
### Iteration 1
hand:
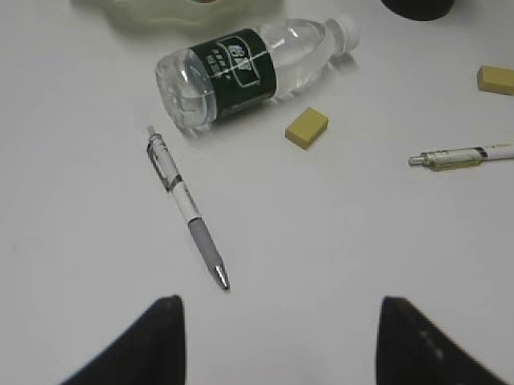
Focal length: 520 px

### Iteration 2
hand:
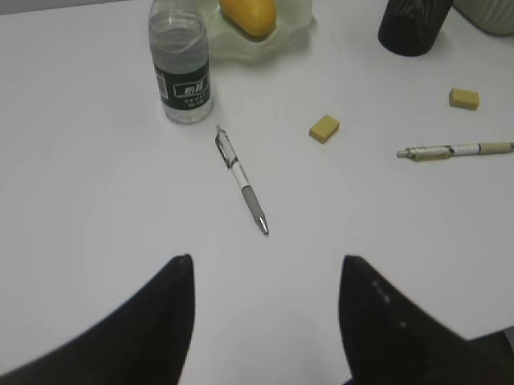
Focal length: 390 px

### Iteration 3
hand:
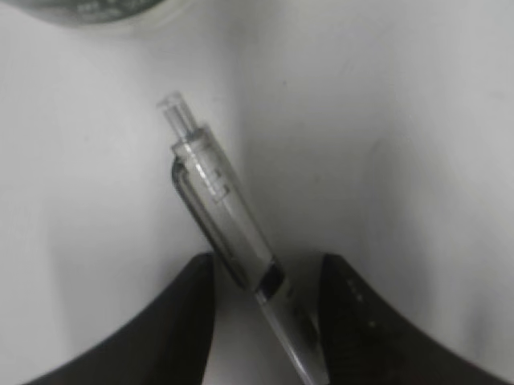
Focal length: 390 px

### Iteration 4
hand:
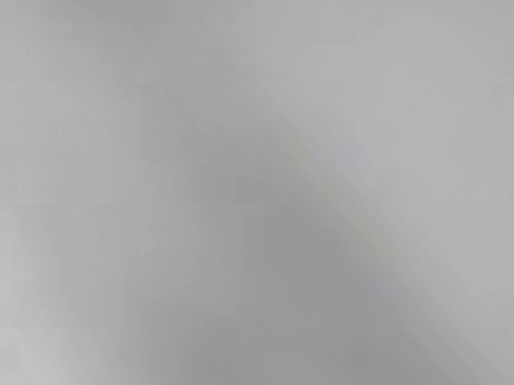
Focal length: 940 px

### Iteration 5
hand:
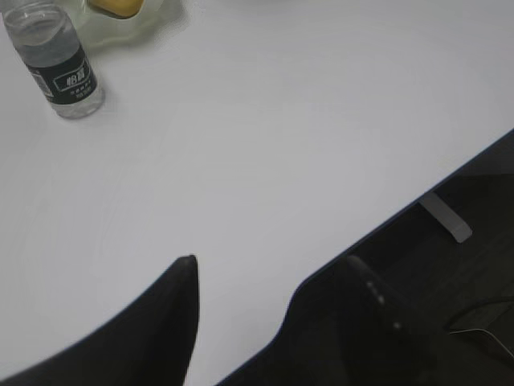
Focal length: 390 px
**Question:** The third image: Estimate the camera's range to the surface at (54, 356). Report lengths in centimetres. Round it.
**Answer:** 12

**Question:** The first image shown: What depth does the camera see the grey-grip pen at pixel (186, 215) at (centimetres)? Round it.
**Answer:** 37

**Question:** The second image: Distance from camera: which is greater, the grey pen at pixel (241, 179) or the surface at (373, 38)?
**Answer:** surface at (373, 38)

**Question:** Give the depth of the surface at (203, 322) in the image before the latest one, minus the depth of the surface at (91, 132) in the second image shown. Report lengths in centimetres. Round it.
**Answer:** -8

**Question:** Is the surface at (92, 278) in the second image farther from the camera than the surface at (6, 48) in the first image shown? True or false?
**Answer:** False

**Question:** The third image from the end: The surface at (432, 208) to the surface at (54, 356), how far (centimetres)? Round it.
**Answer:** 12

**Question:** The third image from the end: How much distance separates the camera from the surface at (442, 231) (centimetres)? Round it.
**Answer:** 11

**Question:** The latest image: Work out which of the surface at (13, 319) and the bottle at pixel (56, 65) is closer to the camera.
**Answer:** surface at (13, 319)

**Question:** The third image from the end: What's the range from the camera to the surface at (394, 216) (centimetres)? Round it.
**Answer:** 11

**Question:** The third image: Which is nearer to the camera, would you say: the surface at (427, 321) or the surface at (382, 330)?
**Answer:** surface at (382, 330)

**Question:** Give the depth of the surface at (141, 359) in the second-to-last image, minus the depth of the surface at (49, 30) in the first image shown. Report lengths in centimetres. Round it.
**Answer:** -10

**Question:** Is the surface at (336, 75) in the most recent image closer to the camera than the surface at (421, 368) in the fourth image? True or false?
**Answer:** False

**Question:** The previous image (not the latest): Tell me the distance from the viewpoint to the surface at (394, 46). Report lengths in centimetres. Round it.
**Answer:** 41

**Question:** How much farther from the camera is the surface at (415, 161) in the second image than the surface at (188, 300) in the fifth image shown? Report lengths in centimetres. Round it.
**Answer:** 34

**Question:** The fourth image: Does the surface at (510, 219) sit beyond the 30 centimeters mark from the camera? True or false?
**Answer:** True

